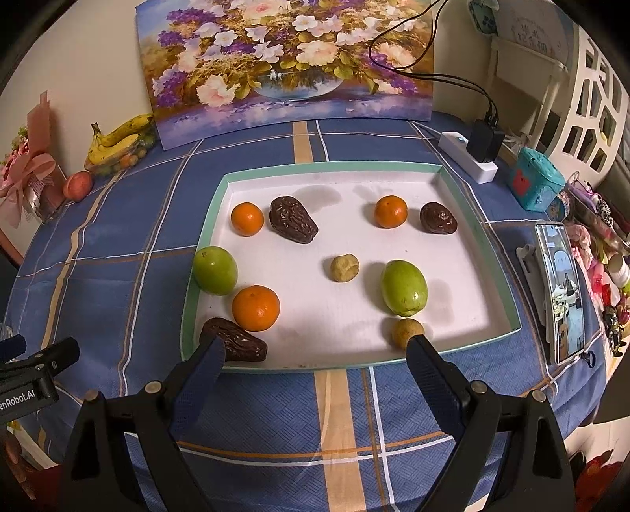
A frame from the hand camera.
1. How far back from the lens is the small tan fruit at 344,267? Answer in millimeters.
204 mm.
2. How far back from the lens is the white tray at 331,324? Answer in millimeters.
199 mm.
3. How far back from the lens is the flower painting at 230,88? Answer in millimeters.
342 mm.
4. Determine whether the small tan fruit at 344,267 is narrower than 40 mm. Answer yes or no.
Yes.
